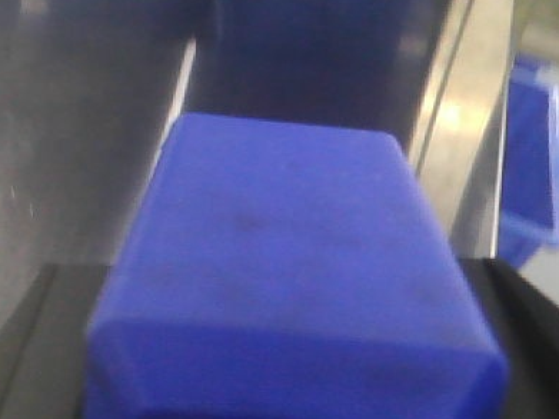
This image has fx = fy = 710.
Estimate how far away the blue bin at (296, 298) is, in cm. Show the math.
Actual size ≈ 3.9 cm
Opposite edges: (100, 298), (473, 298)
Size in the image = 473 - 100 = 373 px
Distance from the camera = focal length * actual size / size in the image = 710 * 3.9 / 373 = 7.4 cm
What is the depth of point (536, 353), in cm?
9.0
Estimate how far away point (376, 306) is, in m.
0.07
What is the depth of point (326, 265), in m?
0.08
